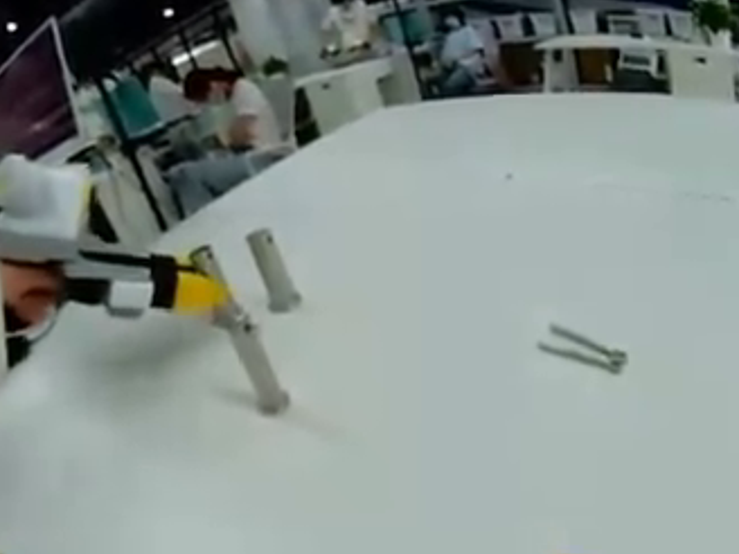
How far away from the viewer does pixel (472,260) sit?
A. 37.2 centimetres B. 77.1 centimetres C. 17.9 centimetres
A
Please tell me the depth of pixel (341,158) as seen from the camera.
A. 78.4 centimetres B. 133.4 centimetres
A
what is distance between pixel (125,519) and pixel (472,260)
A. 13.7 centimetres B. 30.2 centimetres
B
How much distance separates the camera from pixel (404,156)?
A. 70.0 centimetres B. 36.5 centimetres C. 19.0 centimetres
A
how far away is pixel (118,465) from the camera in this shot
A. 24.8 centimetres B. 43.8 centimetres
A
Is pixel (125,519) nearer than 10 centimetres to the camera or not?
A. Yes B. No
B
